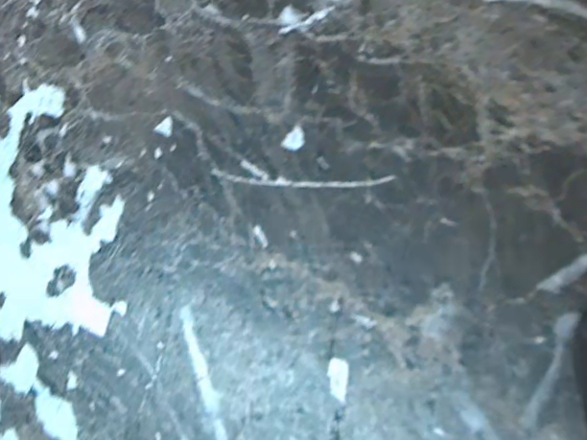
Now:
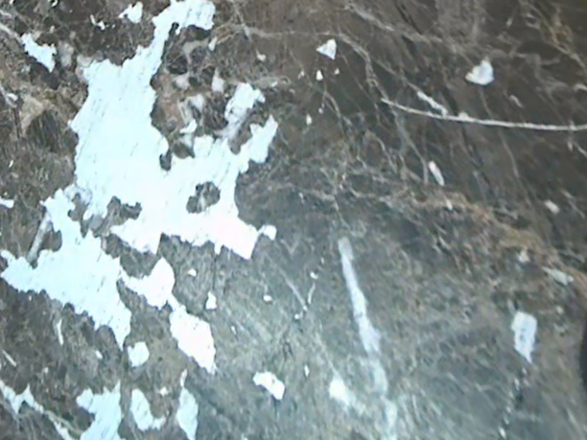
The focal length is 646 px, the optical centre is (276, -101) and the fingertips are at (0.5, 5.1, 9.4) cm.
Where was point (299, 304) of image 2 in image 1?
[149, 374]
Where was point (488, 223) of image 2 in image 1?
[305, 279]
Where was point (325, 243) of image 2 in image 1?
[169, 313]
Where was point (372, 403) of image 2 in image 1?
out of view
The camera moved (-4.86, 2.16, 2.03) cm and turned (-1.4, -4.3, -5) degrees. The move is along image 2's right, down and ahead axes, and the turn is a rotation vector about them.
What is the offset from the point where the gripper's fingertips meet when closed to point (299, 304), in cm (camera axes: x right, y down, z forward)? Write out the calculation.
Match in image 1: (149, 374)
Lens distortion: small
With the camera's turn undone = (149, 374) rotated by (1.4, 4.3, 5) degrees = (162, 333)
Shift in x = 162 - 299 = -137 px
Pixels from centre = 162 - 276 = -114 px
Depth = (focal length * move right - pixels from centre * move ahead) / shift = (646 * (-4.86) - (-114) * 2.03) / (-137) = (-3139.56 - (-231.42)) / (-137) = -2908.14 / (-137) = 21.2 cm
Right of the camera ~ 0.7 cm
Down from the camera ~ 12.4 cm
Offset = (right, down, depth) - fingertips = (0.7, 12.4, 21.2) - (0.5, 5.1, 9.4) = (0.2, 7.3, 11.8) cm
Between the fingers? no
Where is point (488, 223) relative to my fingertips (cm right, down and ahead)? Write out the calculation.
Match in image 1: (305, 279)
Lens distortion: small
With the camera's turn undone = (305, 279) rotated by (1.4, 4.3, 5) degrees = (321, 263)
Shift in x = 321 - 488 = -167 px
Pixels from centre = 321 - 276 = 45 px
Depth = (focal length * move right - pixels from centre * move ahead) / shift = (646 * (-4.86) - 45 * 2.03) / (-167) = (-3139.56 - 91.35) / (-167) = -3230.91 / (-167) = 19.3 cm
Right of the camera ~ 6.3 cm
Down from the camera ~ 9.0 cm
Offset = (right, down, depth) - fingertips = (6.3, 9.0, 19.3) - (0.5, 5.1, 9.4) = (5.8, 3.9, 9.9) cm
Between the fingers? no
